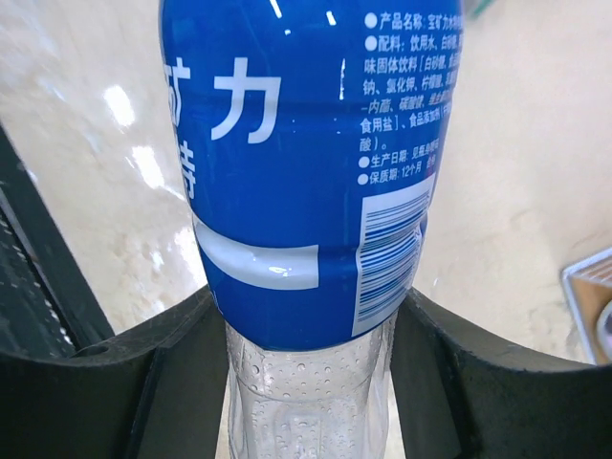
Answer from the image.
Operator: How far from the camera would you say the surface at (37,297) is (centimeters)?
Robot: The depth is 37.0 cm.
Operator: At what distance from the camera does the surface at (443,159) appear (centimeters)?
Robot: The camera is 39.8 cm from the surface at (443,159).
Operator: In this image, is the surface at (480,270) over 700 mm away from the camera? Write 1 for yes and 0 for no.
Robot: 0
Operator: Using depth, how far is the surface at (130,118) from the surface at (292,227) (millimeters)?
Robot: It's about 365 mm.
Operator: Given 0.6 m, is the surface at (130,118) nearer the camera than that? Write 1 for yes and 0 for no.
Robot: 1
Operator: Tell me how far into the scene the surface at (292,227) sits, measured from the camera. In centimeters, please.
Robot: About 7.0 cm from the camera.
